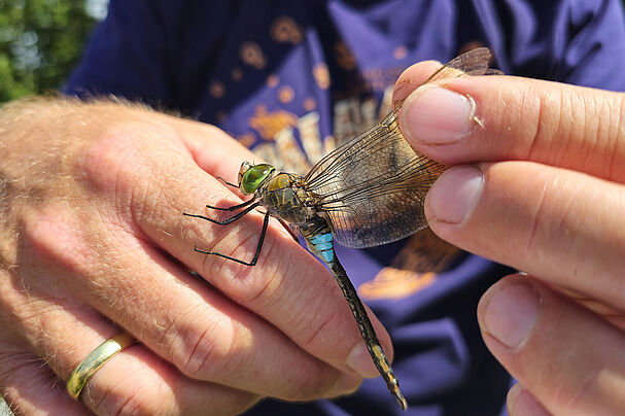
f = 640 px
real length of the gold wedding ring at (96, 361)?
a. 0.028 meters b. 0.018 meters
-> b.
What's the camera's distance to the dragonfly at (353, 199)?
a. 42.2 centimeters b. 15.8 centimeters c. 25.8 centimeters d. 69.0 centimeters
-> b.
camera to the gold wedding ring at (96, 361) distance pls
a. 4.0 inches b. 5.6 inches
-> b.
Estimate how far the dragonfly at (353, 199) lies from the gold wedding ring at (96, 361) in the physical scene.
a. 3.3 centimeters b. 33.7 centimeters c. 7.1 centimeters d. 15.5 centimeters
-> c.
